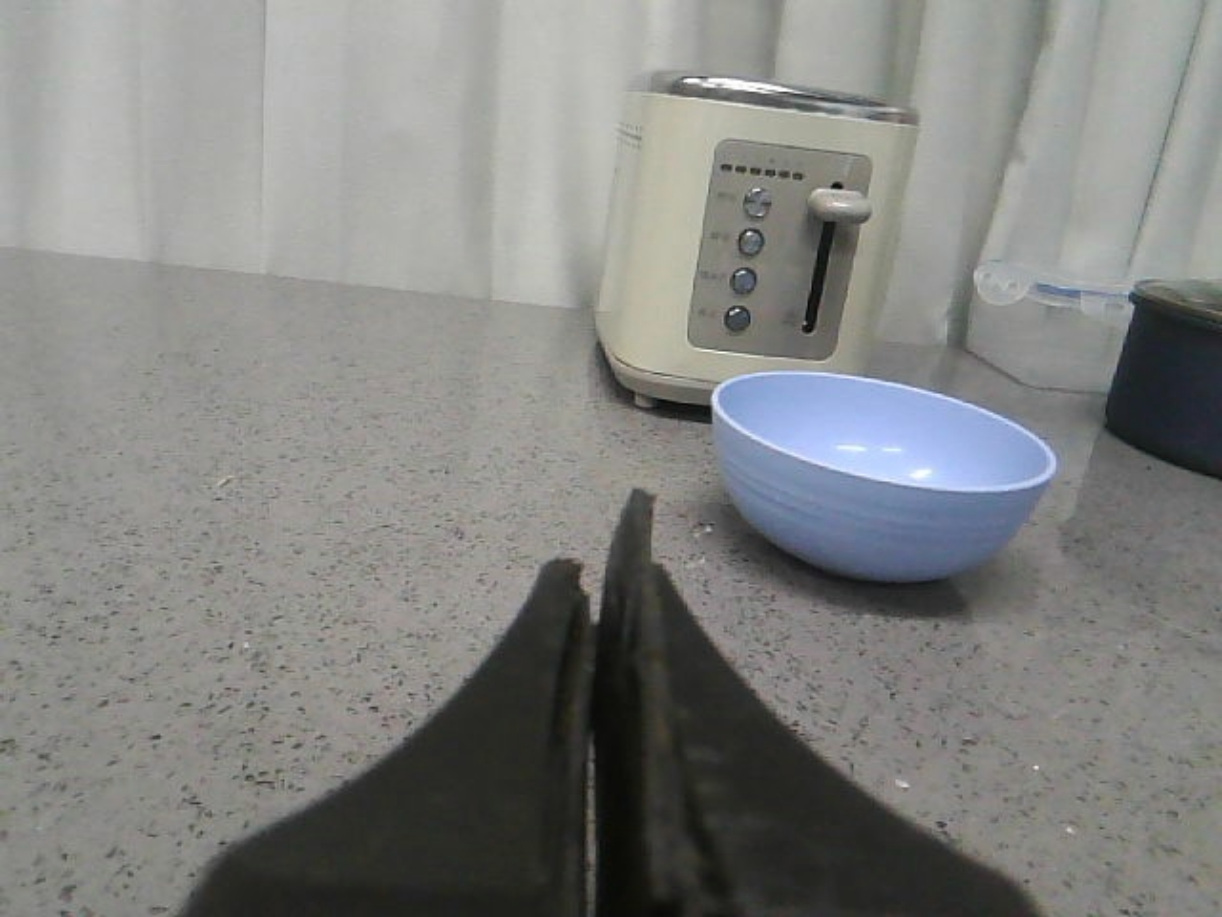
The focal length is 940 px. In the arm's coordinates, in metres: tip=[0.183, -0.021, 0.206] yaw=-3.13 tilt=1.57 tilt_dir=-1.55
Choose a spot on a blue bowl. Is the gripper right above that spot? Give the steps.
Blue bowl: at (888, 482)
Spot straight below the gripper: below the picture
Offset right in the picture ≈ 0.099 m
Offset up in the picture ≈ 0.191 m
Picture right, in the arm's axes = (cos(yaw), sin(yaw)) = (cos(-3.13), sin(-3.13)) = (-1.000, -0.012)
Picture up, in the arm's axes = (-sin(yaw), cos(yaw)) = (0.012, -1.000)
Move = offset right * picture right + offset up * picture up = 0.099 * (-1.000, -0.012) + 0.191 * (0.012, -1.000) = (-0.097, -0.192) m
New position = tip + move = (0.183, -0.021) + (-0.097, -0.192) = (0.086, -0.213) m
Length of the move = sqrt((-0.097)^2 + (-0.192)^2) = 0.215 m
Lined up (within 0.02 m)? 0.215 >= 0.02, so no
